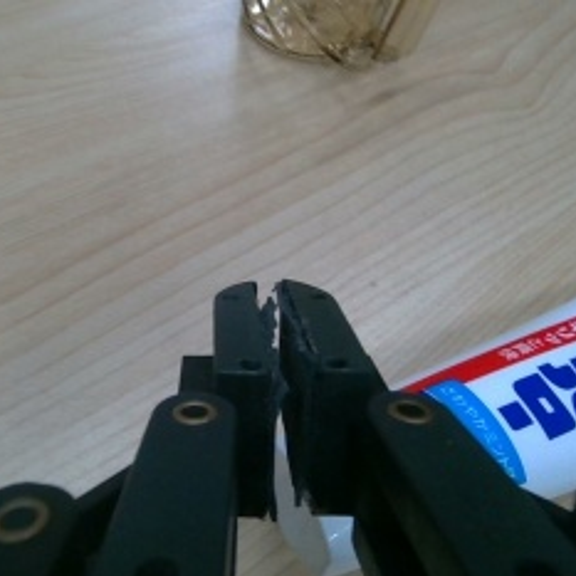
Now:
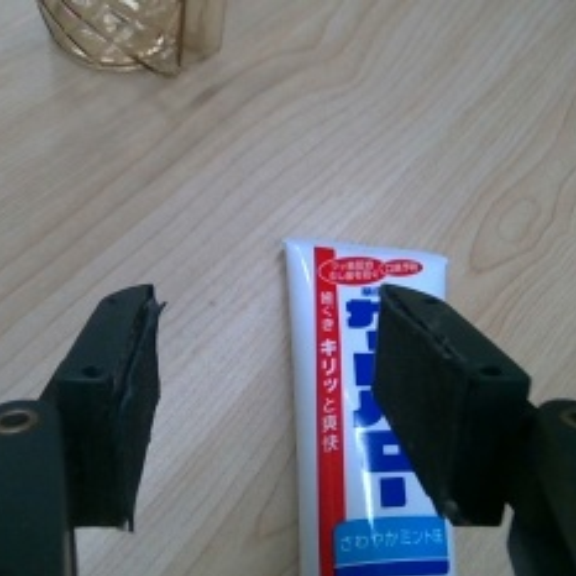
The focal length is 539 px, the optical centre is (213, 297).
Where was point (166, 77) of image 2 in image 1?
[351, 72]
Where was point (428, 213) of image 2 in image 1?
out of view
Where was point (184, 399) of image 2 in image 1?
hidden
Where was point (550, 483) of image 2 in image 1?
on the gripper
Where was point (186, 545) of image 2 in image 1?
hidden
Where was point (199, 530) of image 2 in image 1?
hidden
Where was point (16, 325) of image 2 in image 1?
[179, 265]
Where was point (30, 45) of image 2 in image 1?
[222, 25]
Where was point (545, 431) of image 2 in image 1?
on the gripper
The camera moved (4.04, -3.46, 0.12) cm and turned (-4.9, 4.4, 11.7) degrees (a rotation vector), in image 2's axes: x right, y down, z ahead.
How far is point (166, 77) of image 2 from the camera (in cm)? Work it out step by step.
In image 1: (351, 72)
Lens distortion: small
Corrected for the turn = (351, 72) rotated by (4.9, -4.4, -11.7) degrees = (259, -1)
Disparity in x = 259 - 166 = 93 px
Pixels from centre = 259 - 213 = 46 px
Depth = (focal length · move right - pixels from centre · move ahead) / disparity = (539 · 4.04 - 46 · 0.12) / 93 = (2177.56 - 5.52) / 93 = 2172.04 / 93 = 23.4 cm
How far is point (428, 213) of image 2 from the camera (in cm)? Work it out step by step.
In image 1: out of view, so can't triangulate
Depth by eye ≈ 21.6 cm
